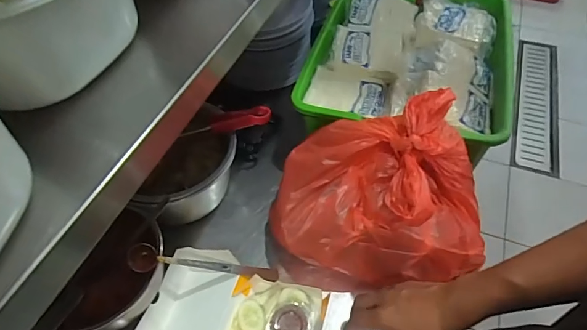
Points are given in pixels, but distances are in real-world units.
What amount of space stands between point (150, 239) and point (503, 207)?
1.731 metres

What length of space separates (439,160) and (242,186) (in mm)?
372

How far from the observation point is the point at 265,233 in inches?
26.36

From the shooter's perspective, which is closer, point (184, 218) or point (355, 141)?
point (355, 141)

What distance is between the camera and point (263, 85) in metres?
0.887

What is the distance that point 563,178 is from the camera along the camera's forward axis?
1.811 metres

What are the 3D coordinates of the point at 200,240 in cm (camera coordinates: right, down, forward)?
(-16.8, 13.7, 69.3)

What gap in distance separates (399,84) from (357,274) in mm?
340

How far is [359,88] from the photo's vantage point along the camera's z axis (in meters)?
0.695

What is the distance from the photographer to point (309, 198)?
0.560 m

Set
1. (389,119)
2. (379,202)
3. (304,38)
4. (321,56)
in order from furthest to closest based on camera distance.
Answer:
(304,38)
(321,56)
(389,119)
(379,202)

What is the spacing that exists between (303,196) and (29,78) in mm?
360

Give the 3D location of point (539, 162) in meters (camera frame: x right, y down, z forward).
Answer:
(1.182, -0.010, 1.842)

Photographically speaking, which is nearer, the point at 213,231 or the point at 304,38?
the point at 213,231

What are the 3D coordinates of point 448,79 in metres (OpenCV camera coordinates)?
(0.271, -0.150, 0.668)

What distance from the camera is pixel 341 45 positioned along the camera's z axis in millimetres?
744

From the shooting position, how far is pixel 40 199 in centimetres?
30.1

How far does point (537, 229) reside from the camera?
1.824 meters

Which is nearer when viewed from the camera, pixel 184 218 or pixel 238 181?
pixel 184 218

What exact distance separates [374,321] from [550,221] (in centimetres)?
176.7

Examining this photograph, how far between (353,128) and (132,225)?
0.357 m

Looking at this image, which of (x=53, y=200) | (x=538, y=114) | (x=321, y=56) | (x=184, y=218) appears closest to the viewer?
(x=53, y=200)

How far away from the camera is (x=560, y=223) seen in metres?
1.809
